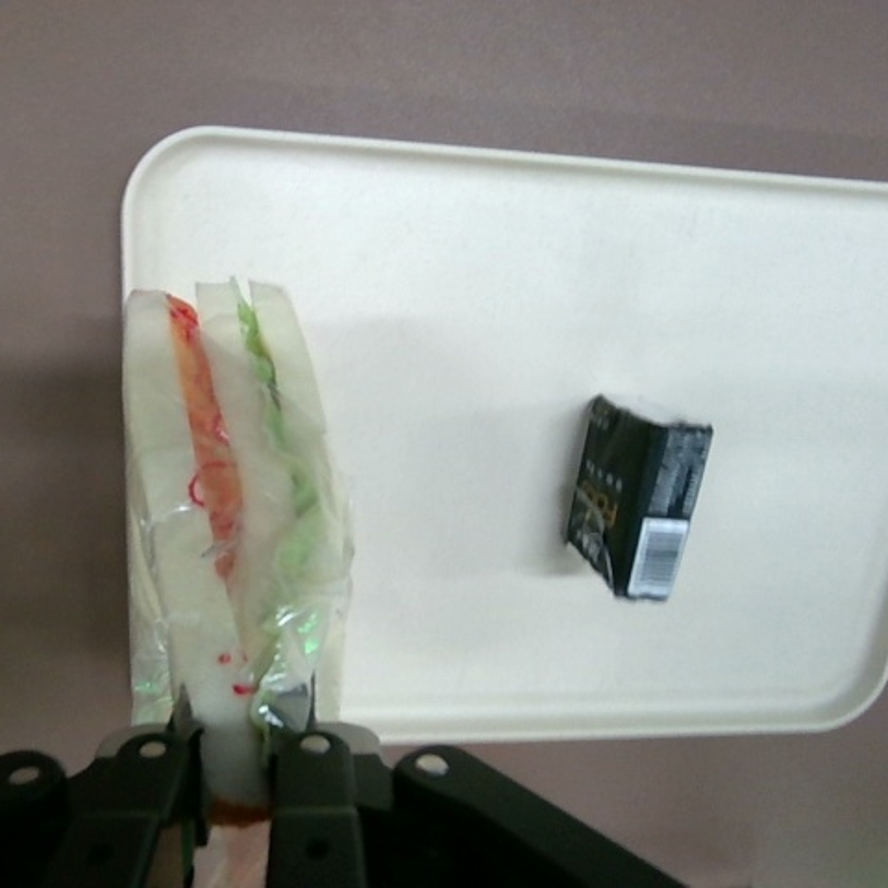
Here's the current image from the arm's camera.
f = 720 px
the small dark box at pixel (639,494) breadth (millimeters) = 51
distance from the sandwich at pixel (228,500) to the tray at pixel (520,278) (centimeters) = 20.1
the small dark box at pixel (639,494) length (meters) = 0.073
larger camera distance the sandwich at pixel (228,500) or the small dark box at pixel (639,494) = small dark box
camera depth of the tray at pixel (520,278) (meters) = 0.300
